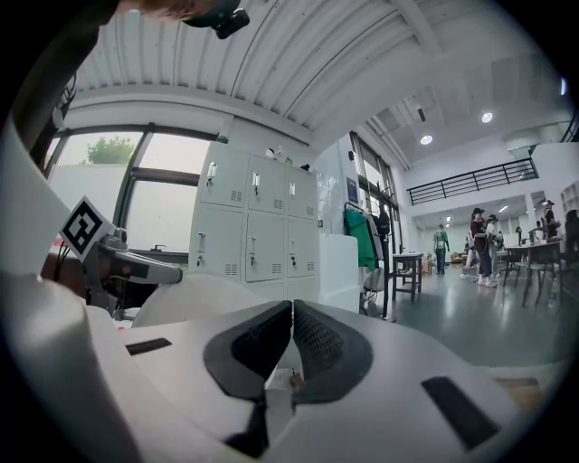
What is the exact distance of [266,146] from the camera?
147.3cm

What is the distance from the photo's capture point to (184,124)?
115.5 centimetres

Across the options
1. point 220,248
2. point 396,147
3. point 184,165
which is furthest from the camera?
point 396,147

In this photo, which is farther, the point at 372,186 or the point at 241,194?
the point at 372,186

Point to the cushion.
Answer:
(194, 299)

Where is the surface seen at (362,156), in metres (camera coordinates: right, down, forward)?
(2.039, -2.205, 3.448)

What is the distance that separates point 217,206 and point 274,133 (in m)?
1.427

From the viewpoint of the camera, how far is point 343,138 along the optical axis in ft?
8.185

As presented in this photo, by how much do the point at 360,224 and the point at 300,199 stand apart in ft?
3.473

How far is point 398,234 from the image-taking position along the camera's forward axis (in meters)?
4.208

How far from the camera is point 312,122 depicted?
5.398ft

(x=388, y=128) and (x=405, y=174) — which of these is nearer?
(x=388, y=128)

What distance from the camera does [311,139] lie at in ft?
5.833

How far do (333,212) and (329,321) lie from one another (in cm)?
138.7

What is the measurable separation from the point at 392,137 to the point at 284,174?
528.9cm

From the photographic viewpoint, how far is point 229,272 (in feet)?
2.427

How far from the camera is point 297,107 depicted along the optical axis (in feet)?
4.631

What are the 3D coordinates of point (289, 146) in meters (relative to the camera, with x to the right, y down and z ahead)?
(-0.046, -1.161, 1.662)
